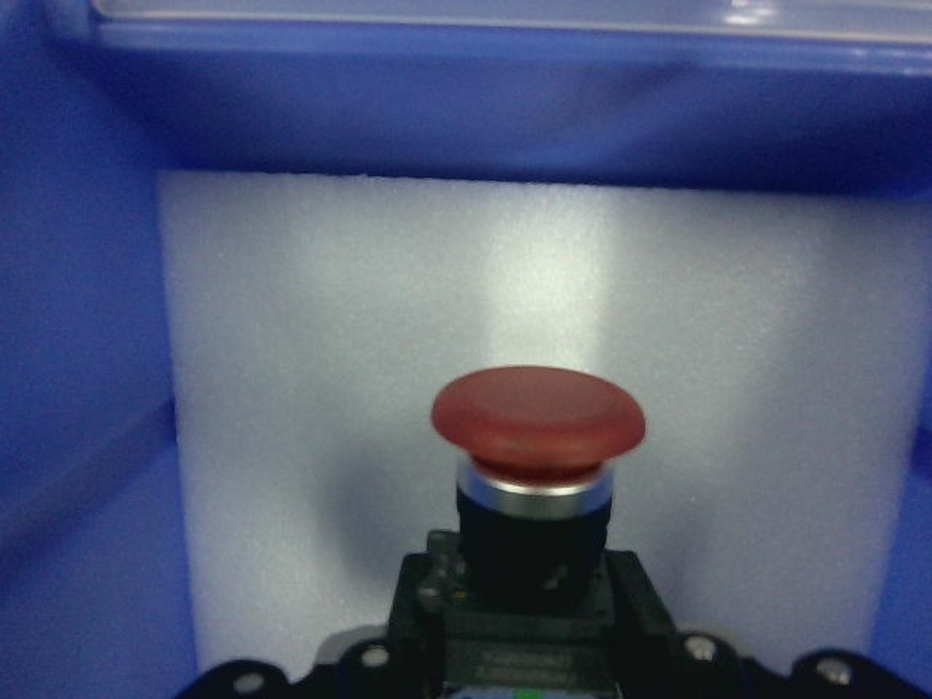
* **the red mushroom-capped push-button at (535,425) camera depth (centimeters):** 12
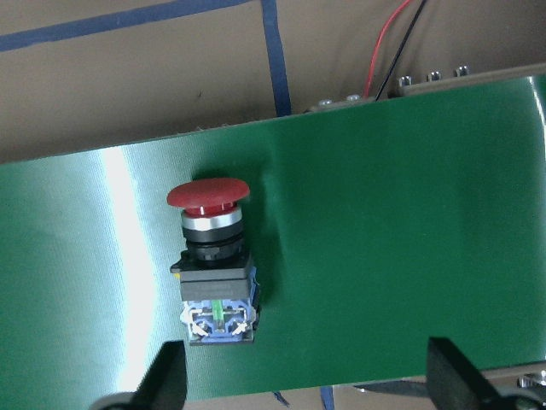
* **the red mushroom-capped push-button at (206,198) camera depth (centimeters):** 18
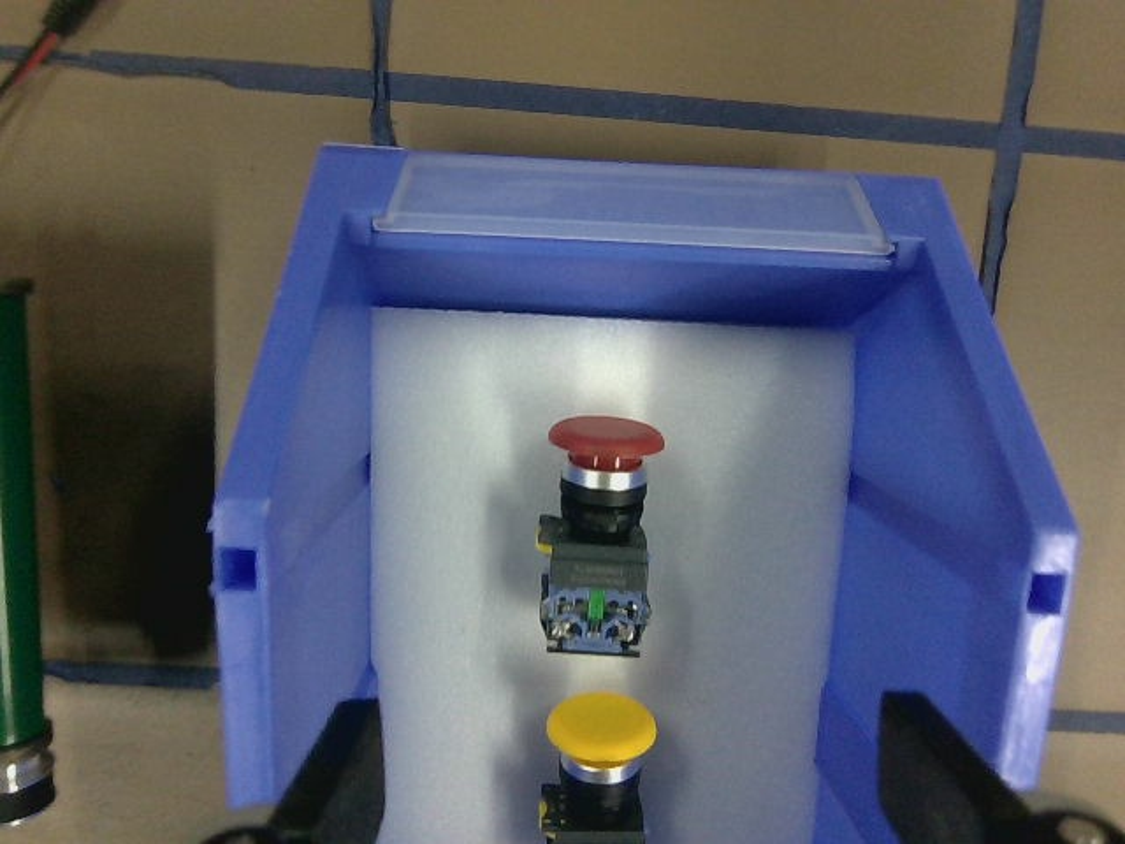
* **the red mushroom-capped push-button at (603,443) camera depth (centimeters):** 26
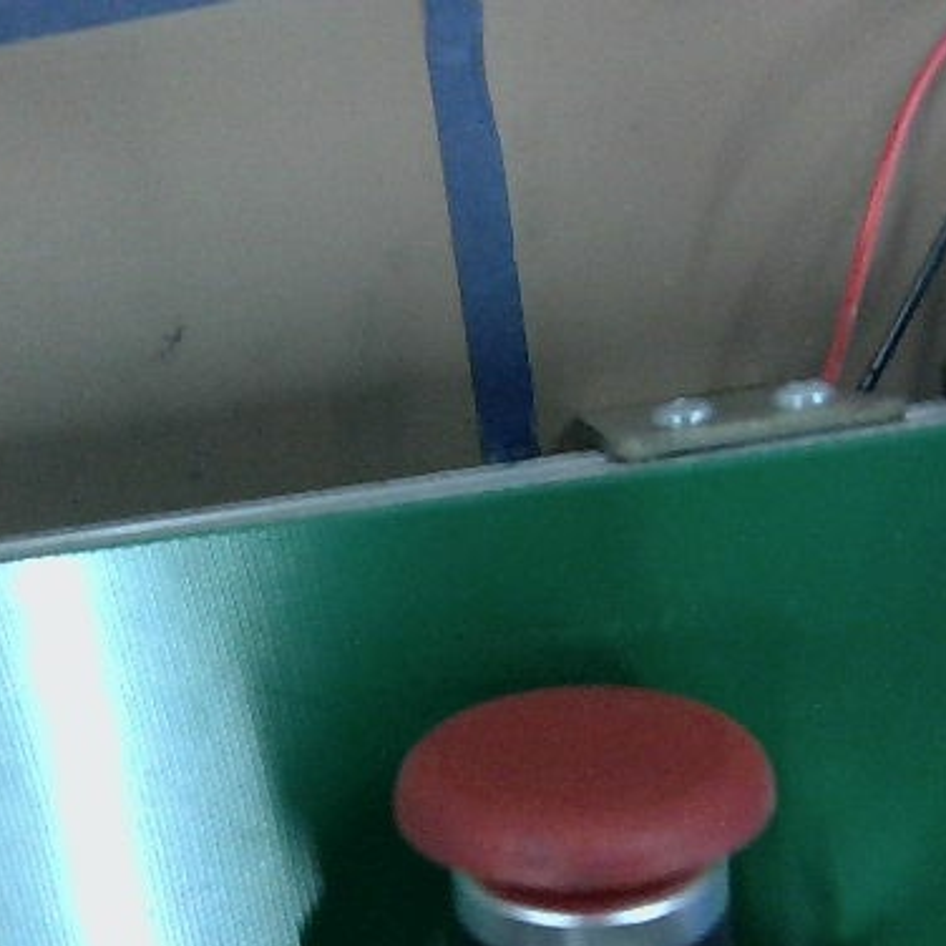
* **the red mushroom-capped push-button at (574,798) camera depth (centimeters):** 11
